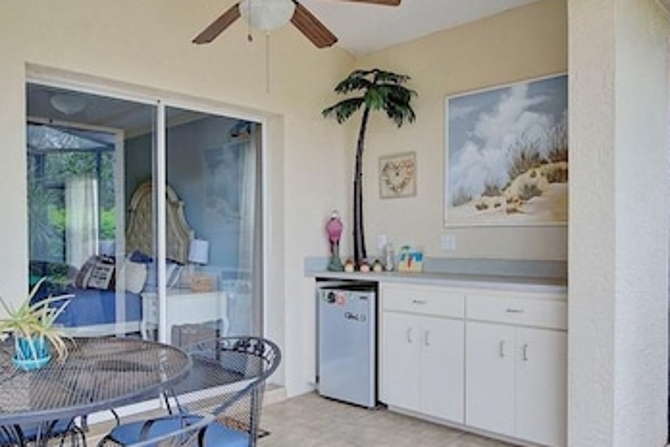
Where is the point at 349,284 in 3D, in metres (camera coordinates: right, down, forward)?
(0.09, 0.46, 4.19)

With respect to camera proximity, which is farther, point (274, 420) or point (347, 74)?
point (347, 74)

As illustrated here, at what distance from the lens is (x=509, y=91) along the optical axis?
3.90m

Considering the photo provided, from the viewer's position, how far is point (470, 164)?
4.07 meters

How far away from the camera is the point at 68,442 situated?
9.72 feet

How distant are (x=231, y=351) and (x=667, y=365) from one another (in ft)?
7.98

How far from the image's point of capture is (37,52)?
2842 mm

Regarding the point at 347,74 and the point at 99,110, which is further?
the point at 347,74

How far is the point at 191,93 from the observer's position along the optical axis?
3.61 m

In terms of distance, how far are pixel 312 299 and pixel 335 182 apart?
3.22 feet

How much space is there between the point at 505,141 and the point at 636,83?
1043 mm

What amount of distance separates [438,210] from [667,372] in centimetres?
170

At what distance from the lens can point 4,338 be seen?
6.61 ft

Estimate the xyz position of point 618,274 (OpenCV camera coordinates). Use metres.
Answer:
(1.31, 0.24, 2.76)

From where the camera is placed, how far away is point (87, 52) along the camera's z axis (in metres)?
3.06

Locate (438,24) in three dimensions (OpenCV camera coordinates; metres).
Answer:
(0.70, -1.40, 4.12)

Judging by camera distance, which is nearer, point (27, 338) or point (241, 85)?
point (27, 338)

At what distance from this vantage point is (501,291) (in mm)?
3287

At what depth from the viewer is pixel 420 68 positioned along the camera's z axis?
434 cm

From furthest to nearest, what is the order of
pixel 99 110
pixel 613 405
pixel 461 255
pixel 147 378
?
1. pixel 461 255
2. pixel 99 110
3. pixel 613 405
4. pixel 147 378

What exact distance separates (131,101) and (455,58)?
7.43ft

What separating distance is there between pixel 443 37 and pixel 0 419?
148 inches

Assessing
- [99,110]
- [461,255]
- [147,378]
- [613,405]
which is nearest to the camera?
[147,378]
